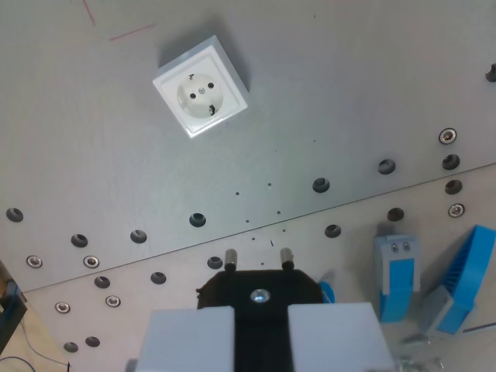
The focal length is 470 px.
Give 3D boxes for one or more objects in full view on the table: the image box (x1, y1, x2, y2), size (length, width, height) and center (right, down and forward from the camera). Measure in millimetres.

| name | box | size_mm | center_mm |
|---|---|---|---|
| white power socket | [153, 36, 248, 137] | [63, 62, 52] | [-40, -92, 424] |
| blue and gray plastic part | [374, 235, 421, 322] | [118, 43, 42] | [165, 104, 531] |

